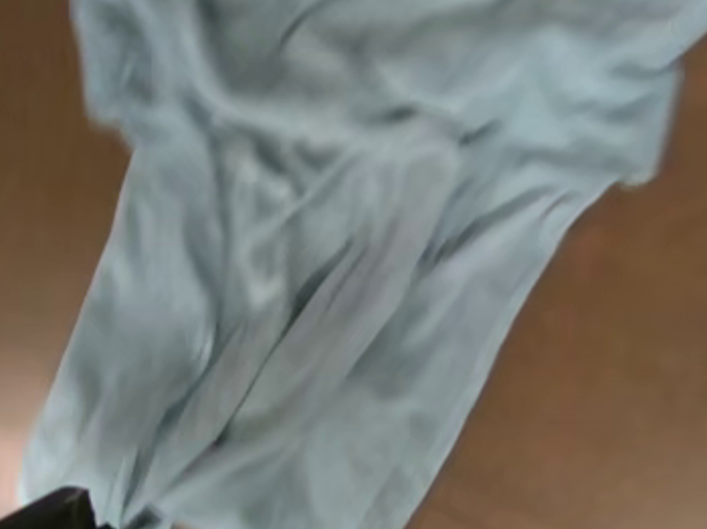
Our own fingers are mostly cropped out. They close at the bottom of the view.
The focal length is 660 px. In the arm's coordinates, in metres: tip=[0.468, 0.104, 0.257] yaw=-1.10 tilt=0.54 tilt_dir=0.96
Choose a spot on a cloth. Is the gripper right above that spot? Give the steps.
Cloth: at (380, 87)
Spot straight below the gripper: (542, 371)
Gap right in the image ~ -0.089 m
Gap up in the image ~ 0.159 m
Image right, in the arm's axes = (cos(yaw), sin(yaw)) = (cos(-1.10), sin(-1.10)) = (0.454, -0.891)
Image up, in the arm's axes = (-sin(yaw), cos(yaw)) = (0.891, 0.454)
Move = gap right * image right + gap up * image up = -0.089 * (0.454, -0.891) + 0.159 * (0.891, 0.454) = (0.101, 0.151) m
New position = tip + move = (0.468, 0.104) + (0.101, 0.151) = (0.569, 0.255) m
Length of the move = sqrt(0.101**2 + 0.151**2) = 0.182 m
Lined up (within 0.02 m)? 0.182 >= 0.02, so no
